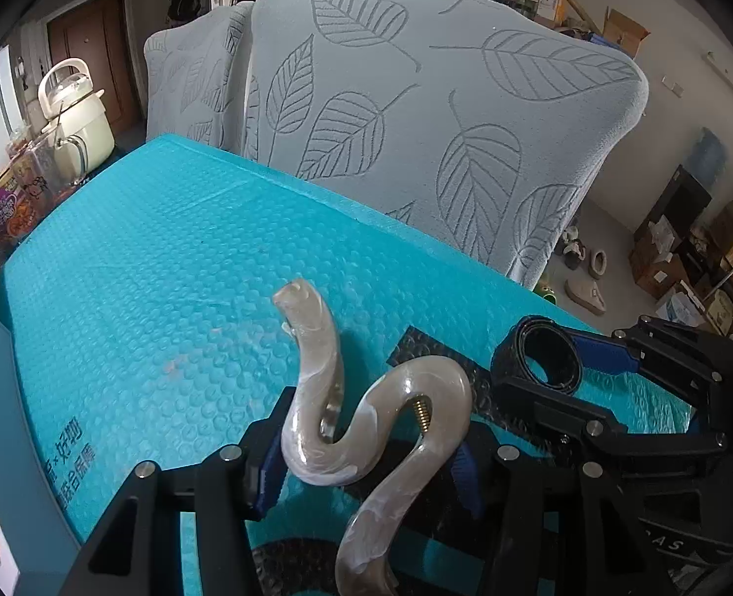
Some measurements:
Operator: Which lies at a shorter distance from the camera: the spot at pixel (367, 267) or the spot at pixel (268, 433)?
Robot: The spot at pixel (268, 433).
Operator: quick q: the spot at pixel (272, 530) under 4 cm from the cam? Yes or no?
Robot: No.
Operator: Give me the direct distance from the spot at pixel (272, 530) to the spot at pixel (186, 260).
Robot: 15.9 cm.
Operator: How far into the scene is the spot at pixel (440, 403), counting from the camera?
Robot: 8.5 cm.
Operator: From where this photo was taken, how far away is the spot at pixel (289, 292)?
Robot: 11.5 cm.
